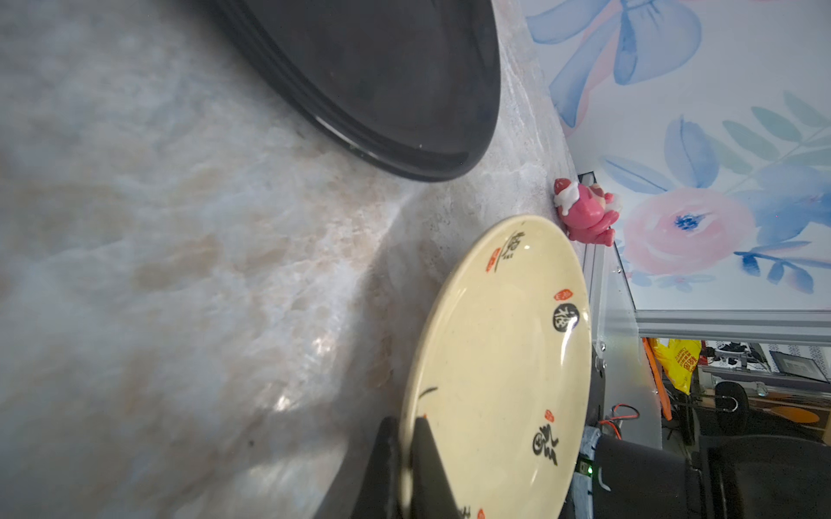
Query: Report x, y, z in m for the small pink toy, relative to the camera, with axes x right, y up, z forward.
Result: (0.142, 0.042, 0.231)
